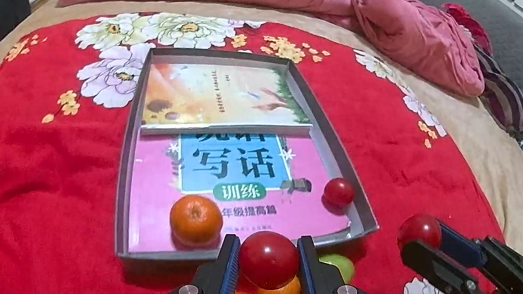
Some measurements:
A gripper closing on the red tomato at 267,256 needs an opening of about 2.7 cm.
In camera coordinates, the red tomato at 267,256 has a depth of 10.3 cm.
